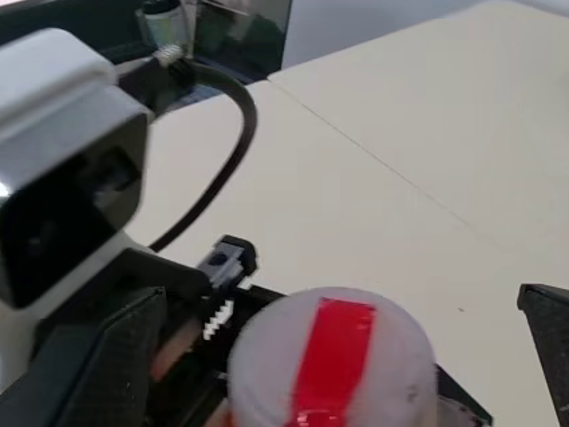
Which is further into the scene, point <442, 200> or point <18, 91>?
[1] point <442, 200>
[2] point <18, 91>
1

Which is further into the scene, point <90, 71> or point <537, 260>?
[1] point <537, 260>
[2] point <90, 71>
1

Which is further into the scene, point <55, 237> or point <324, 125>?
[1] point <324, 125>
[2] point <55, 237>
1

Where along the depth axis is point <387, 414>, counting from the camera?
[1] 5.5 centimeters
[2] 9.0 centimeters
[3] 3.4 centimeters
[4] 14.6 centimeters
2

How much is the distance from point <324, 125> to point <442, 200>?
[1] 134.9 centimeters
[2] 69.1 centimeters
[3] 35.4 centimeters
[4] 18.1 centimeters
4

